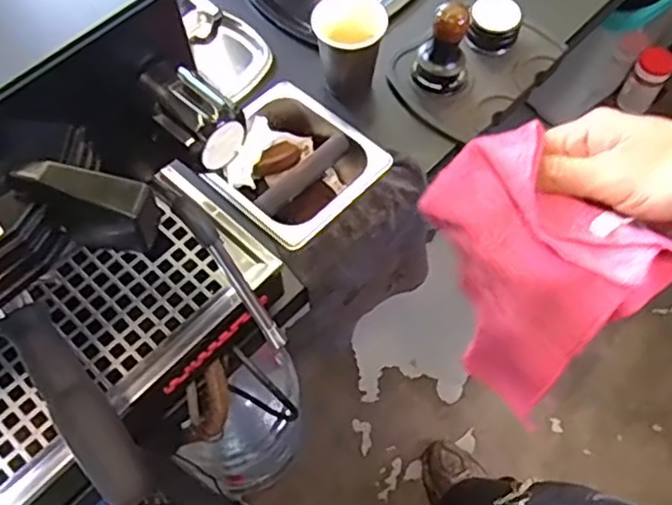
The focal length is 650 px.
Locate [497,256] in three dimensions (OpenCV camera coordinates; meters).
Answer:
(0.100, 0.003, 0.401)

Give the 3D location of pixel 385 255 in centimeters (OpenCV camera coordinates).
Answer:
(5.4, 0.4, 71.2)

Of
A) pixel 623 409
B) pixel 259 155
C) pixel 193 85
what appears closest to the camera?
pixel 193 85

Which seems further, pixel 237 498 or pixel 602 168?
pixel 237 498

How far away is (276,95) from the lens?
76.5cm

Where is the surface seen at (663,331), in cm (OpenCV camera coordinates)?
(80.9, 19.5, 159.3)

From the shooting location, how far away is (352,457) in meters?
1.48

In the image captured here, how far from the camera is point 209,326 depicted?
54.7cm

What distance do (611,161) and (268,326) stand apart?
23.8 centimetres

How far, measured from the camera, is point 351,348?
1.57 metres

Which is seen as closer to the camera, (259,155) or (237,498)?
(259,155)

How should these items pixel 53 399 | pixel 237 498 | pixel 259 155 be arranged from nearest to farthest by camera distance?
pixel 53 399
pixel 259 155
pixel 237 498

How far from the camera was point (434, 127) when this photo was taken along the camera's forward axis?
741mm

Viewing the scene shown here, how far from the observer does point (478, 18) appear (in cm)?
76.3

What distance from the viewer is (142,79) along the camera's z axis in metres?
0.35

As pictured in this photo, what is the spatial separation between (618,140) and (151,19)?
262 mm

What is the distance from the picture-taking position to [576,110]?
2020 mm

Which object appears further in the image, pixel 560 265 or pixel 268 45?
pixel 268 45

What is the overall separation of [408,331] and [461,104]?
0.91 metres

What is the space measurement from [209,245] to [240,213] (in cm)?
28.2

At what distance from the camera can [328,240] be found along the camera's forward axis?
67.1cm

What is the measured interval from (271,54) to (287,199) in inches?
7.82

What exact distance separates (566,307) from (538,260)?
0.03m
